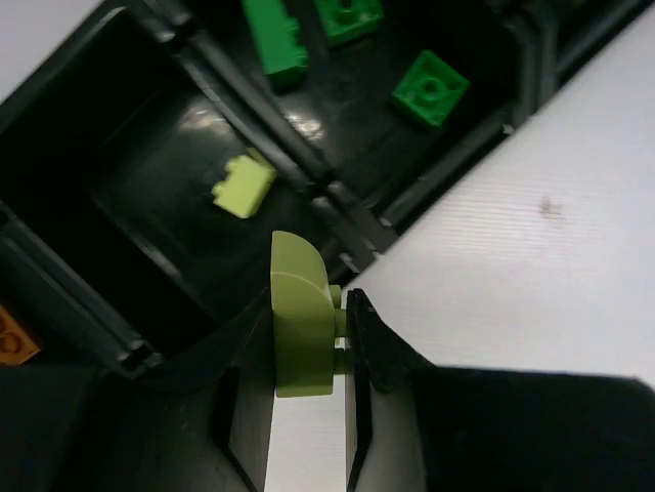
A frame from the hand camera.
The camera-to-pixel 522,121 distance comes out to 0.225 m.
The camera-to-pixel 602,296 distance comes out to 0.280 m.
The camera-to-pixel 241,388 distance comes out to 0.079 m.
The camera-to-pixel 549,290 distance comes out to 0.277 m.
